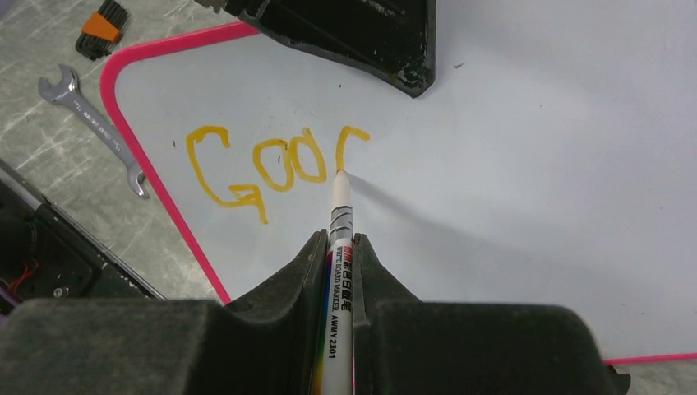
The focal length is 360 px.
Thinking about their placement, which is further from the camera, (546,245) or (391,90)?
(546,245)

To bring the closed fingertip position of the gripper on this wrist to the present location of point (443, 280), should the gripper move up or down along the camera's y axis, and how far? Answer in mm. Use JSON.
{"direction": "down", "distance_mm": 33}

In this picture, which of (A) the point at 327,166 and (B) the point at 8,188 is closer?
(A) the point at 327,166

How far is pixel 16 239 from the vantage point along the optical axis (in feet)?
1.175

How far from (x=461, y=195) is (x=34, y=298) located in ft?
1.470

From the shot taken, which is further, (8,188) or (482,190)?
(8,188)

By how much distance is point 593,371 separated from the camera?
31 millimetres

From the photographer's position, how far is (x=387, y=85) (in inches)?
6.12

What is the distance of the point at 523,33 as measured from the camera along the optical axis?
0.467 feet

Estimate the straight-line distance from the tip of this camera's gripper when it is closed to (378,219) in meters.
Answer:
0.050

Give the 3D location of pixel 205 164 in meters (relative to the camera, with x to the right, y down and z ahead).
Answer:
(-0.076, -0.016, 0.181)

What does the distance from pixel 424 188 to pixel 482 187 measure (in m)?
0.029

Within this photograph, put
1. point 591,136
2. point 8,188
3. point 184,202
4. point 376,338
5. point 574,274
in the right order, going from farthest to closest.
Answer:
point 8,188 → point 574,274 → point 184,202 → point 591,136 → point 376,338

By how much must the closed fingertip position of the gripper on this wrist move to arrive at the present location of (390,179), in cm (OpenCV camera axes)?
(2.3, -2.7, 3.2)

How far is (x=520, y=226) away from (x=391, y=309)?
184 mm

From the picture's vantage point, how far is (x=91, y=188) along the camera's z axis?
397mm

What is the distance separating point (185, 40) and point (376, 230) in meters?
0.129

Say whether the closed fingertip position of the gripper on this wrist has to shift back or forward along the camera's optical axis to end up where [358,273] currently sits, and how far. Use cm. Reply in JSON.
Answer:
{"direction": "back", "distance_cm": 5.4}

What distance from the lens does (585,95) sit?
0.155 metres

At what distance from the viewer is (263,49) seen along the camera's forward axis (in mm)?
149

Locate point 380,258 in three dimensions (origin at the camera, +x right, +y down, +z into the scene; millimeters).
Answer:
(15, 37, 211)

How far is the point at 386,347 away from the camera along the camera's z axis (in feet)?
0.104

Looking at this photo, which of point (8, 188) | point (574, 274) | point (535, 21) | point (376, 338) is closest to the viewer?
point (376, 338)

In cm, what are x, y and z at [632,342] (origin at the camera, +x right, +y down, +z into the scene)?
(19.8, 10.4, 25.1)

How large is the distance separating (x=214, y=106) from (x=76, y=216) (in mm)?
342

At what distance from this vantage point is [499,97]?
0.513 feet

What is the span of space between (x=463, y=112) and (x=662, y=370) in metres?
0.291
